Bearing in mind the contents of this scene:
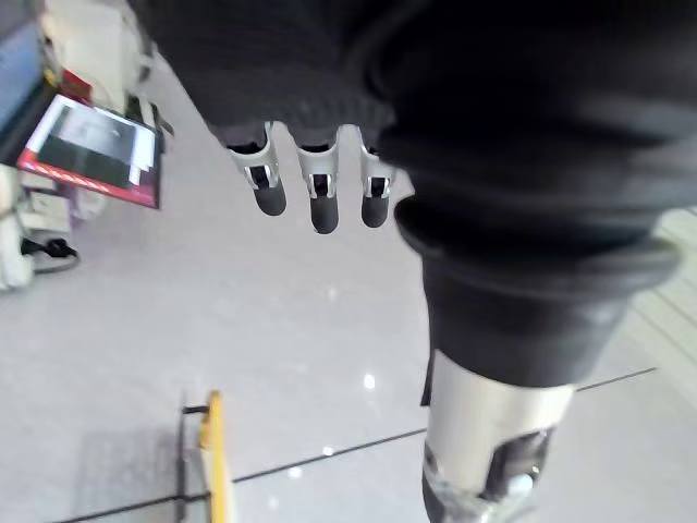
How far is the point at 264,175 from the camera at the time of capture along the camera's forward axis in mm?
168

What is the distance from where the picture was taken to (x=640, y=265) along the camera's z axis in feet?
0.275

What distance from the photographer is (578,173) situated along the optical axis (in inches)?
2.64

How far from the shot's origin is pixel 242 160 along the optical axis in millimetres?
158

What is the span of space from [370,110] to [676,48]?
5.7 centimetres

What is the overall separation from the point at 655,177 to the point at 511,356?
0.188 feet

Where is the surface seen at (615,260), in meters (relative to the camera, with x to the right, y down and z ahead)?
(0.063, -0.003, 0.081)

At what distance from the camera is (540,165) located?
62 mm

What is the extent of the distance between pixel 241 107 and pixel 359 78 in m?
0.039

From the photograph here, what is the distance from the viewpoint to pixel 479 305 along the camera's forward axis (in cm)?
9.3

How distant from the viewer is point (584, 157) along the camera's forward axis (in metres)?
0.066

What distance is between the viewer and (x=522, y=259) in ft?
0.257

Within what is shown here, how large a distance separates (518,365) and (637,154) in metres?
0.063

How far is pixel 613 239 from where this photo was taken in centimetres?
8.2

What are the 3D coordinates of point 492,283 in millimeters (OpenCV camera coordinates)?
(34, 3, 84)

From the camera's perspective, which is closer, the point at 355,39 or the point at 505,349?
the point at 355,39

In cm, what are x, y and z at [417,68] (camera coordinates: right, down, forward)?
(1.1, -3.7, 5.9)

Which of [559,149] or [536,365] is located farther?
[536,365]

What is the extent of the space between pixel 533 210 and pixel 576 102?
21 mm

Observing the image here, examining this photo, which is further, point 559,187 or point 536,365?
point 536,365
